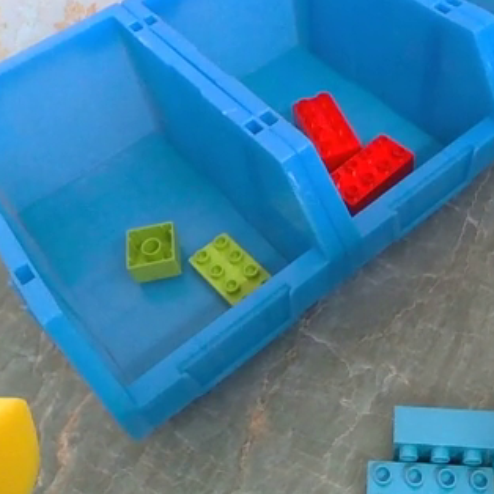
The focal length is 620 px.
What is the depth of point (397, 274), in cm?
41.0
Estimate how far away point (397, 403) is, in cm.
35.7
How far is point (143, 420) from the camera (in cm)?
32.2
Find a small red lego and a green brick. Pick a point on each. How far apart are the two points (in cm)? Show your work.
Small red lego: at (321, 120), depth ≈ 47.3 cm
Green brick: at (227, 268), depth ≈ 40.7 cm
Difference in the image plane ≈ 12.3 cm
Depth difference = 47.3 - 40.7 = 6.6 cm
Straight-line distance = sqrt(difference in the image plane^2 + depth difference^2) = sqrt(12.3^2 + 6.6^2) = 14.0 cm
